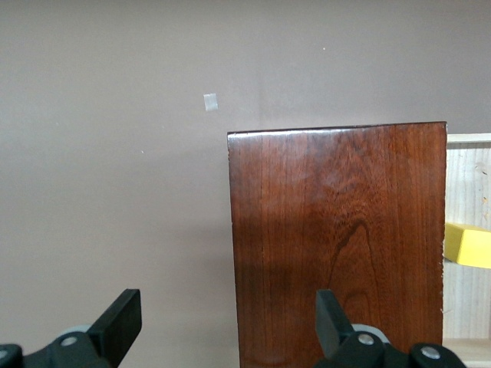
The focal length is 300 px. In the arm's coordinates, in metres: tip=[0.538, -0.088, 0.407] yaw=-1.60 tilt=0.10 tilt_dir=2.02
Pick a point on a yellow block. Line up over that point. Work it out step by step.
Yellow block: pixel (468, 241)
Going straight down, the gripper lands at: (253, 215)
Offset right in the image ≈ 0.283 m
Offset up in the image ≈ -0.048 m
Image right, in the arm's axes = (cos(yaw), sin(yaw)) = (cos(-1.60), sin(-1.60)) = (-0.029, -1.000)
Image up, in the arm's axes = (-sin(yaw), cos(yaw)) = (1.000, -0.029)
Move = offset right × image right + offset up × image up = 0.283 × (-0.029, -1.000) + (-0.048) × (1.000, -0.029) = (-0.056, -0.282) m
Target = tip + move = (0.538, -0.088) + (-0.056, -0.282) = (0.482, -0.370) m
Distance to move = √((-0.056)² + (-0.282)²) = 0.288 m
Lined up already (within 0.02 m)? 0.288 ≥ 0.02, so no
